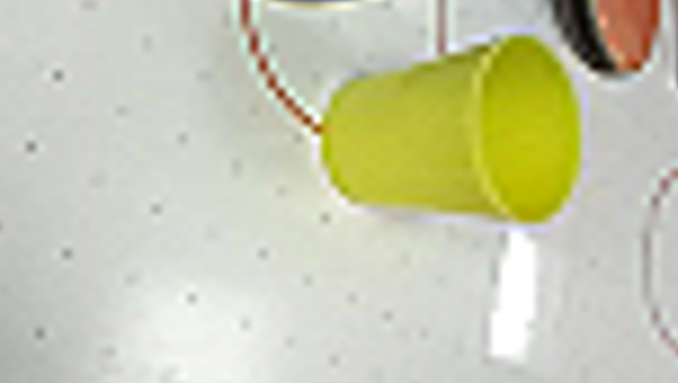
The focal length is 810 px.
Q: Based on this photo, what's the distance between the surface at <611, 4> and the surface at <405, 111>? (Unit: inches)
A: Approximately 8.7 in.
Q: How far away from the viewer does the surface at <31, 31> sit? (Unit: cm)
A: Approximately 25.7 cm.
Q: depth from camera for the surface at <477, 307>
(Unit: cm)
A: Approximately 41.2 cm.
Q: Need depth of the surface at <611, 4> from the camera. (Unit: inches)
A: Approximately 18.4 in.
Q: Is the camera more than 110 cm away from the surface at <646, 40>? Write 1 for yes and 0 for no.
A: 0
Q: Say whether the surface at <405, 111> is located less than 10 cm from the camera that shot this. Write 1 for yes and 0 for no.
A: 0
